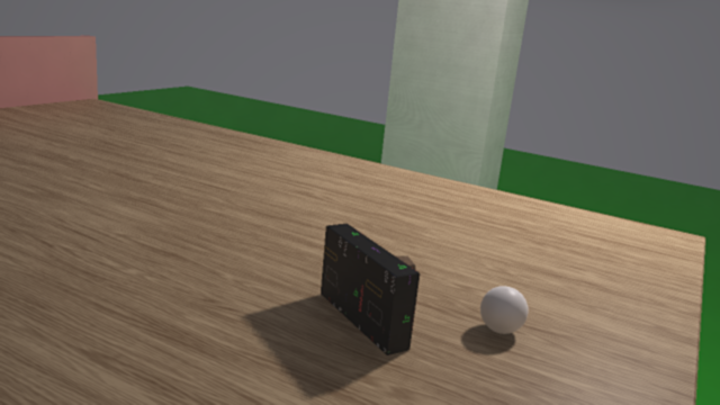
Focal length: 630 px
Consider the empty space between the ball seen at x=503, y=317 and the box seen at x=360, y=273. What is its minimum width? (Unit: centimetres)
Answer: 7.9
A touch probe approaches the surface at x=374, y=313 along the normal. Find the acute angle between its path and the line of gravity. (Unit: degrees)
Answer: 90
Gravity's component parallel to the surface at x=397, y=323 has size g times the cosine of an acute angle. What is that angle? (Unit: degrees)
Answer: 0
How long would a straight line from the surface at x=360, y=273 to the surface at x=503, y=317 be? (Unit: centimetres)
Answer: 13.2
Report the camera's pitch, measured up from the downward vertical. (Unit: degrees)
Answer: 72
